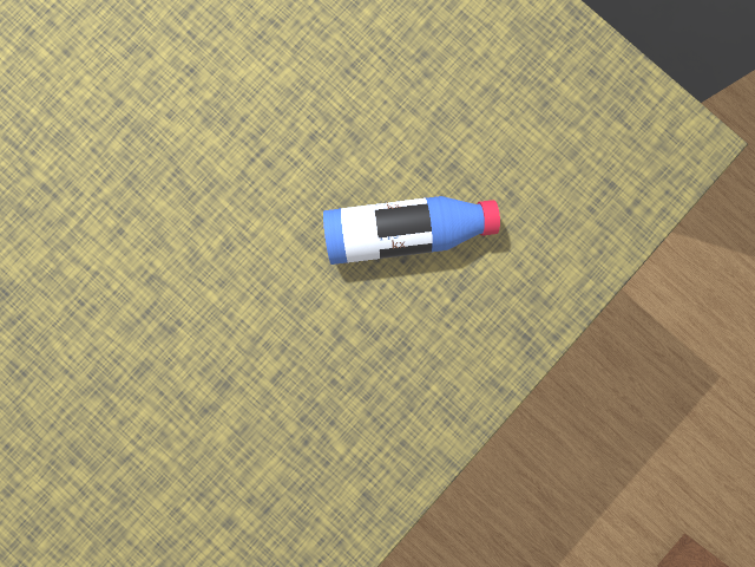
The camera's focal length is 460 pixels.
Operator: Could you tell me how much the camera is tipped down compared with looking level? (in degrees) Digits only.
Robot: 88
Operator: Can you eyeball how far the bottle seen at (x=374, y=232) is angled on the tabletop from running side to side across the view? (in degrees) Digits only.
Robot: 7
